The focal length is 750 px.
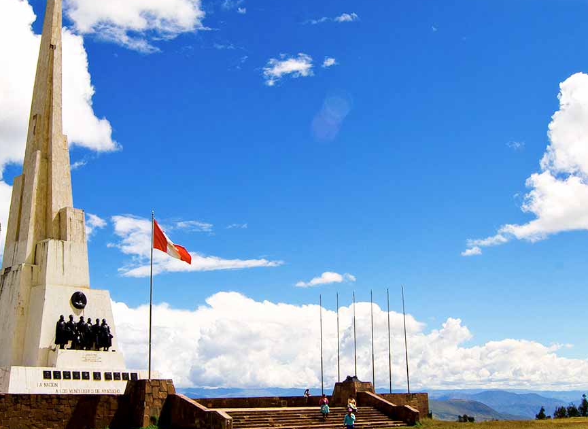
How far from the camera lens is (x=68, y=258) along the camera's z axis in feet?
108

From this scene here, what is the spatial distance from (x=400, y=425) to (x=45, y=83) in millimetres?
22748

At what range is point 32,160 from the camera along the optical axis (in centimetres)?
3490

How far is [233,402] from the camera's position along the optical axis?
3295cm

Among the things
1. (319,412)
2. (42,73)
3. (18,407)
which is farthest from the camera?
(42,73)

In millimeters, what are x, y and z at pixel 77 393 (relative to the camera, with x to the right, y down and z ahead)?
(-7769, 6450, 26598)

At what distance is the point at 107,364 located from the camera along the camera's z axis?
29906 millimetres

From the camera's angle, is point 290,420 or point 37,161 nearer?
point 290,420

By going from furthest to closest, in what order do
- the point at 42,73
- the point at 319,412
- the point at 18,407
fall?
the point at 42,73 → the point at 319,412 → the point at 18,407

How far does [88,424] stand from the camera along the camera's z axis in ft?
81.5

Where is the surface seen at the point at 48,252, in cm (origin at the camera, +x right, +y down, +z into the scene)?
(-1071, 166, 3223)

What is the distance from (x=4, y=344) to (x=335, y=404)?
1470 centimetres

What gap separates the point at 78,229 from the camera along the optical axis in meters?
33.7

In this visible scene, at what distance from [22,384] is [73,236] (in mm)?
8570

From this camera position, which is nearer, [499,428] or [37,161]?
[499,428]

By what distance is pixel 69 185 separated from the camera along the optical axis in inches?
1379

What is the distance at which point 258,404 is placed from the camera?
3415 cm

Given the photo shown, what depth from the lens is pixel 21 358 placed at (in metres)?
31.4

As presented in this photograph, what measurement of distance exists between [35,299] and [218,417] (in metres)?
11.8

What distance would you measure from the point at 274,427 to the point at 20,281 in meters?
13.6

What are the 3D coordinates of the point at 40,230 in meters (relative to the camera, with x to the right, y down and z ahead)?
(-11.74, 0.76, 34.19)

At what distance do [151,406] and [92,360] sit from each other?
5044 millimetres

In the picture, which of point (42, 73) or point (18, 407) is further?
point (42, 73)
